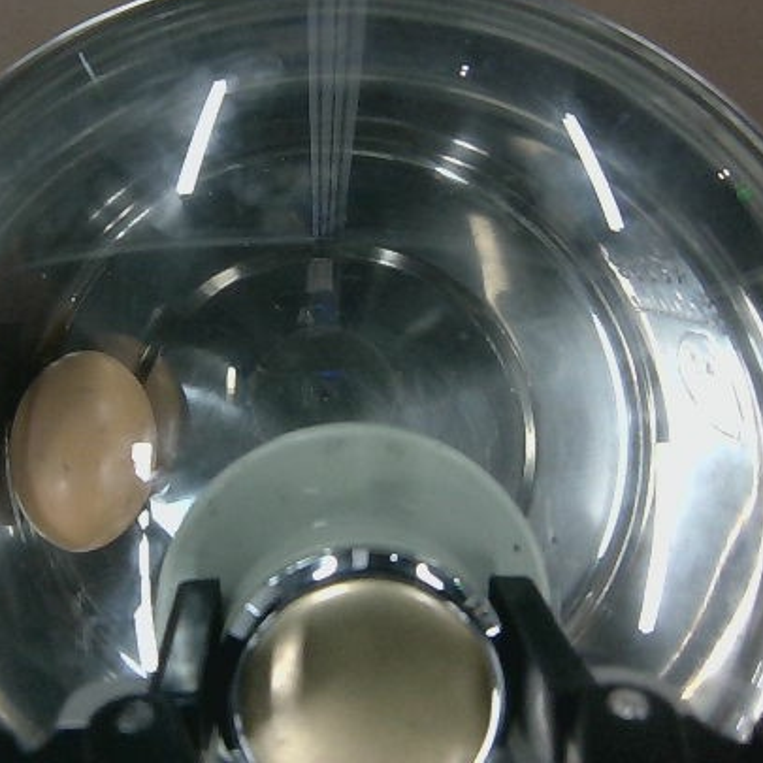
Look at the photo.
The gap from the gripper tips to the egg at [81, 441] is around 0.117 m.
